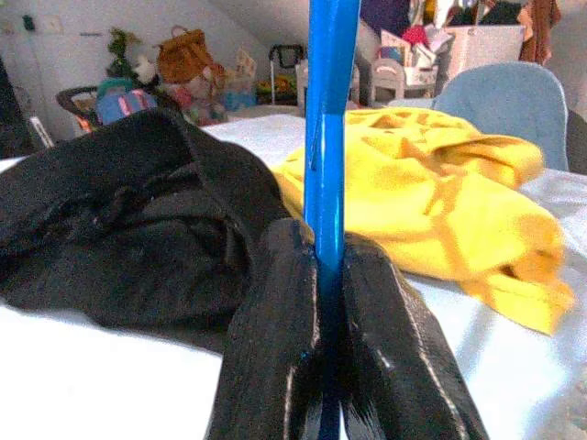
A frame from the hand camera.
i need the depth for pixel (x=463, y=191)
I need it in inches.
9.8 inches.
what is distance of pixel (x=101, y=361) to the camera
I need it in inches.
8.7 inches.
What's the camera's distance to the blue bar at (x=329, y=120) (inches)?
3.3 inches.
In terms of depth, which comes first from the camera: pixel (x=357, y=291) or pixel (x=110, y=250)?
Pixel (x=357, y=291).
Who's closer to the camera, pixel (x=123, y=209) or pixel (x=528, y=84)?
Pixel (x=123, y=209).
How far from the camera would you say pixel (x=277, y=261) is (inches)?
2.8 inches.
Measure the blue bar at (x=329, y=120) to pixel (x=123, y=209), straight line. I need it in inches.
8.3 inches.
